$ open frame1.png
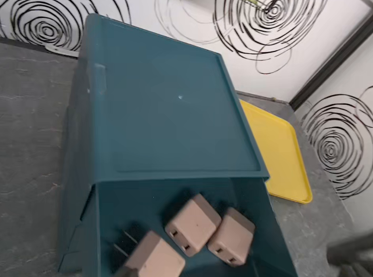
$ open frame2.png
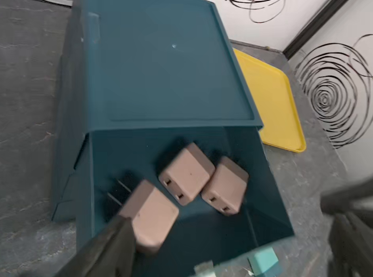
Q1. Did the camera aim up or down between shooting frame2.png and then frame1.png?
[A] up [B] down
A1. A

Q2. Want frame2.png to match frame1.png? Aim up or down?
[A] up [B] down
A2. A

